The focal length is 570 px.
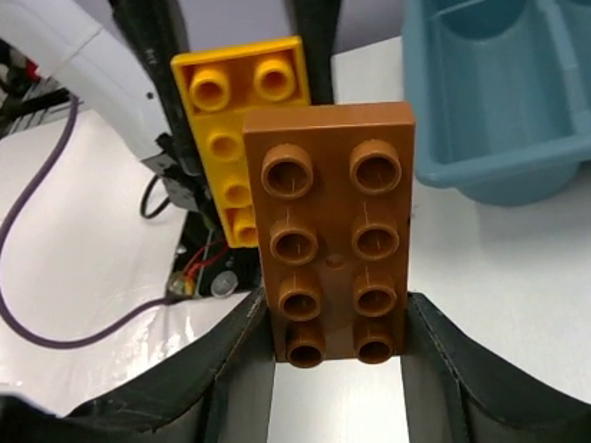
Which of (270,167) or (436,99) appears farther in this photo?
(436,99)

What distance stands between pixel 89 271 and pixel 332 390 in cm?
37.3

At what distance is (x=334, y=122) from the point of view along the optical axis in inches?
4.07

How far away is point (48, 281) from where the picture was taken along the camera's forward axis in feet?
2.38

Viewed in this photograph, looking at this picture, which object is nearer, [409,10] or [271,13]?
[409,10]

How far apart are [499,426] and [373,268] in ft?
0.22

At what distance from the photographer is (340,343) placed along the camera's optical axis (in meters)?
0.13

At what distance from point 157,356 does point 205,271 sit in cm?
9.7

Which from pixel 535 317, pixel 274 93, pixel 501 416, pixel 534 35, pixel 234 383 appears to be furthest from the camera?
pixel 534 35

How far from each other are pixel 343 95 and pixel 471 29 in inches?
6.47

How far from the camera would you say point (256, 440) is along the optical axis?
0.12 m

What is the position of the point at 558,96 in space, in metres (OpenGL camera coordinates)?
(0.229, 0.109, -0.475)

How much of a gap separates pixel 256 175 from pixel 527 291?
384 mm

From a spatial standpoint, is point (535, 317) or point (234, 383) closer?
point (234, 383)

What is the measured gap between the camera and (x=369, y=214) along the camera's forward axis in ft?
0.37

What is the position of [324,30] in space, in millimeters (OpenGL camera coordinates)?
(8, 51, -152)

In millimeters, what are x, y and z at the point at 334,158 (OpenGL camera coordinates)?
(8, 12, -106)

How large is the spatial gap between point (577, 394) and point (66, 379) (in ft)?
1.63

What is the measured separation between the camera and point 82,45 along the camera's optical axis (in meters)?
0.46

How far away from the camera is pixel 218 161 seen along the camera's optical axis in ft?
0.51

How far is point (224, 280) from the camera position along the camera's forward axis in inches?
23.05

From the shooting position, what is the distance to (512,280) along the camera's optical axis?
44.7cm

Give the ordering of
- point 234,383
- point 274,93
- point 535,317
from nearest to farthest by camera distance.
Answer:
point 234,383 < point 274,93 < point 535,317
